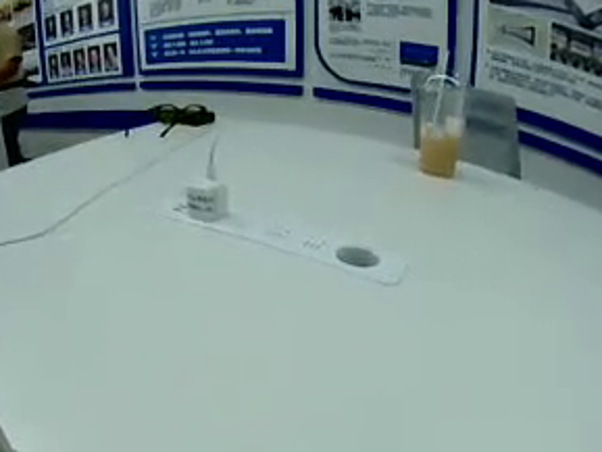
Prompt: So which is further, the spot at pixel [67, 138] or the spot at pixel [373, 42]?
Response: spot at pixel [67, 138]

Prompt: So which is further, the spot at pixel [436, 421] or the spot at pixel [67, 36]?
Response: spot at pixel [67, 36]

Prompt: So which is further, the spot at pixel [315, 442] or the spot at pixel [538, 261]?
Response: spot at pixel [538, 261]

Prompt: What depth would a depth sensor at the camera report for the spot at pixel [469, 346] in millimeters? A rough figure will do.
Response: 300

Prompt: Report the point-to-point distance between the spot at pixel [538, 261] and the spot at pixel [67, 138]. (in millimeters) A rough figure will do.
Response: 3748

